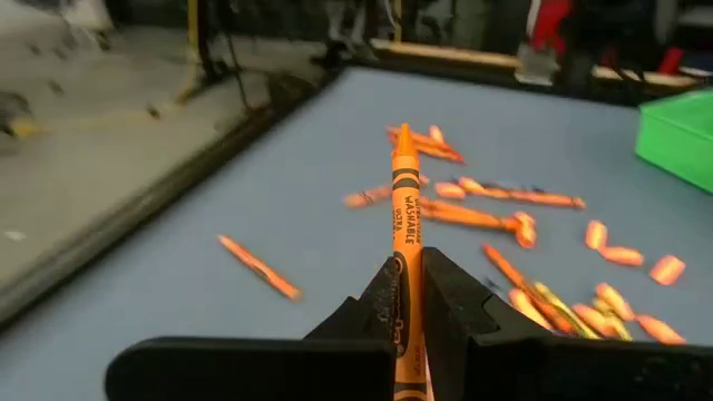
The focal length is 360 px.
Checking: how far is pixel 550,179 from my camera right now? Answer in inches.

15.2 in

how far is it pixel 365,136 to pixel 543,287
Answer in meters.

0.279 m

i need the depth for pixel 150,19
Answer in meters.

3.797 m

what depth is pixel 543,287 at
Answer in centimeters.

26.8 cm

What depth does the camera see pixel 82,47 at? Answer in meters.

3.647 m

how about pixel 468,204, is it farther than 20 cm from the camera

Yes

